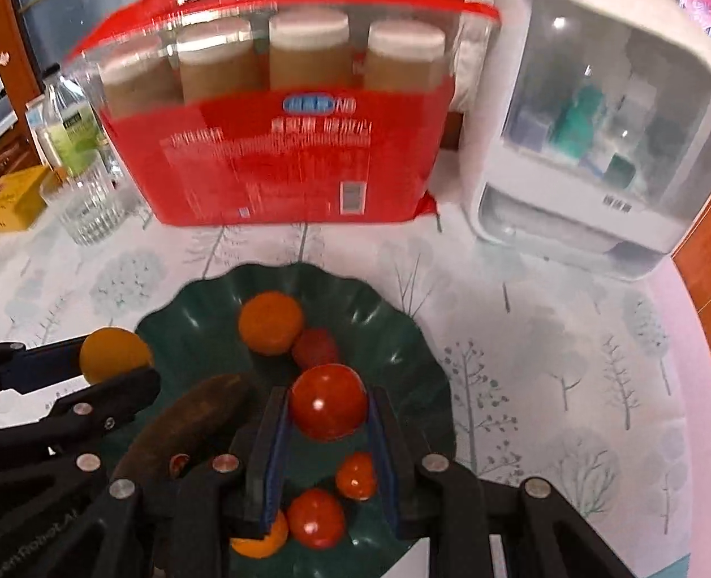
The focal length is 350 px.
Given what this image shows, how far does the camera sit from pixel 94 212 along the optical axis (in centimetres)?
29.8

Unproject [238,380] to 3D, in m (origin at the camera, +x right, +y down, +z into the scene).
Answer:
(-0.074, 0.058, 0.205)

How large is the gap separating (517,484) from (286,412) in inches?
7.62

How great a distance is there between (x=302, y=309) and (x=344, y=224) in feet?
0.370

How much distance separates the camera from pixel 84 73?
169 mm

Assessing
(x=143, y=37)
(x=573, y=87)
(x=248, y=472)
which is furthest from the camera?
(x=573, y=87)

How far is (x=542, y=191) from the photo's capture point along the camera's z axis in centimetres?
24.2

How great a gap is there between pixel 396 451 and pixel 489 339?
21.1 centimetres

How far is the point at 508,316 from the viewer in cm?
27.8

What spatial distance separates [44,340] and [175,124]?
0.245m

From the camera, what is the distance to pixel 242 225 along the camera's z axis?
326 mm

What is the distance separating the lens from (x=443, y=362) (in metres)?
0.251

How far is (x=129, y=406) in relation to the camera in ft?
0.342

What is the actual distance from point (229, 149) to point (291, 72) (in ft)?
0.257

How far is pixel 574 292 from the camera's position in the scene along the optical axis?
0.298 m

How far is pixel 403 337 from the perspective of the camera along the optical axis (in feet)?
0.777

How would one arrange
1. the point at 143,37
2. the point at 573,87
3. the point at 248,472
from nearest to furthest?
the point at 248,472 < the point at 143,37 < the point at 573,87

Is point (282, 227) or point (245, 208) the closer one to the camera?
point (245, 208)

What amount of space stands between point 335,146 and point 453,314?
6.36 inches

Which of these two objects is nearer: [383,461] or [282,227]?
[383,461]

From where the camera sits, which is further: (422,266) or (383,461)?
(422,266)

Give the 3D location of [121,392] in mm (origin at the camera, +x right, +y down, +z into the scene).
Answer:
(-88, 39, 105)

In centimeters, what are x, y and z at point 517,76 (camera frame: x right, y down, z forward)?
(11.6, -14.9, 19.0)
